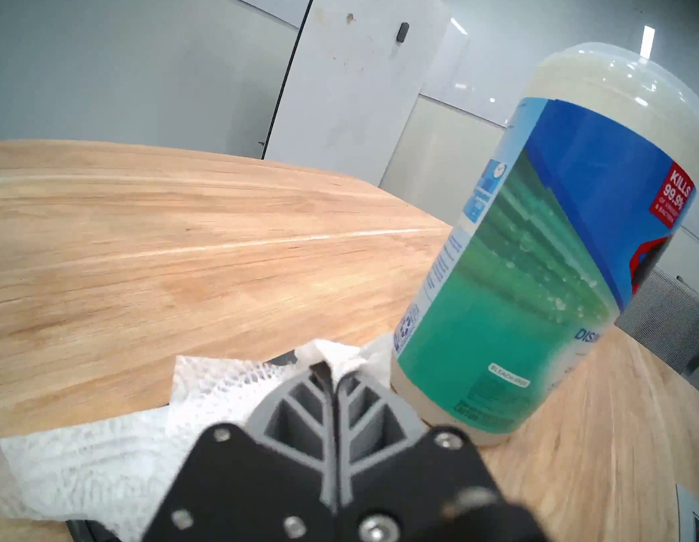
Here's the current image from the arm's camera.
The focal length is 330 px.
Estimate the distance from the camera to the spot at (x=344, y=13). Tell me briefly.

It's 160.4 cm away.

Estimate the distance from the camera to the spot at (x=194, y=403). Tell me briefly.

It's 11.4 cm away.

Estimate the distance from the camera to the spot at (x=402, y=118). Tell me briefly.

It's 244.2 cm away.

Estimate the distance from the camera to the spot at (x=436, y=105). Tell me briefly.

It's 251.1 cm away.

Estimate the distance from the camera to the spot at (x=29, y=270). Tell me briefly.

It's 16.4 cm away.

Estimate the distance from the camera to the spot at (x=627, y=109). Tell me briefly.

It's 11.1 cm away.

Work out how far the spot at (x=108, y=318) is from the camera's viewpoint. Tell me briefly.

That's 16.4 cm.

